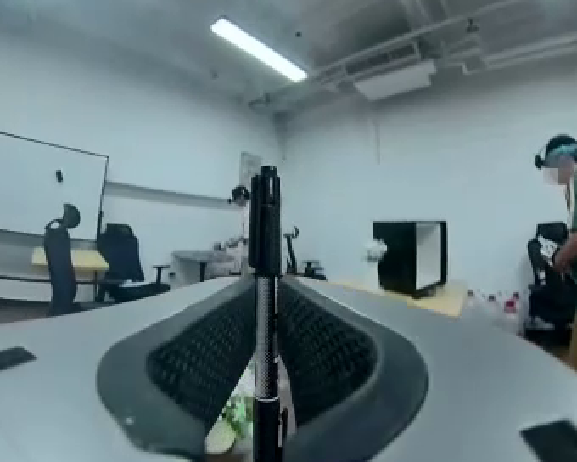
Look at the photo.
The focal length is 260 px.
> Which is at a greater distance from the camera, the whiteboard near x=41, y=208 or the spot at x=452, y=238? Reply in plain English.
My answer is the spot at x=452, y=238.
> Let me know the depth of the spot at x=60, y=192. Reply in plain English.
It's about 2.02 metres away.
> Which one is less deep in the scene, the spot at x=418, y=53 or the spot at x=384, y=121? Reply in plain English.
The closer one is the spot at x=418, y=53.
> How far apart, point to point, are the spot at x=452, y=238 and the whiteboard near x=41, y=208? Reply in plain English.
The distance is about 4.33 metres.
